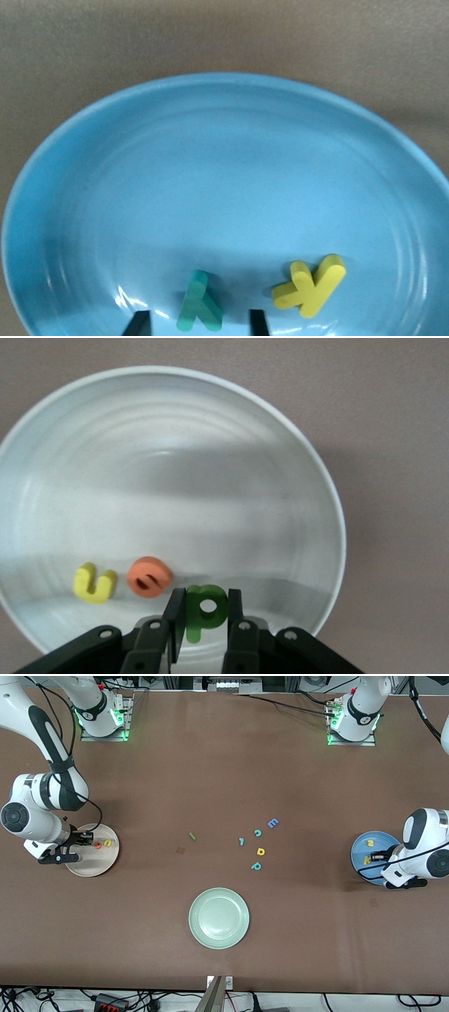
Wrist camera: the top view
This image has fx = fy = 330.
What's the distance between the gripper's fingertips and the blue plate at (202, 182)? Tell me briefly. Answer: About 7.5 cm from the blue plate at (202, 182).
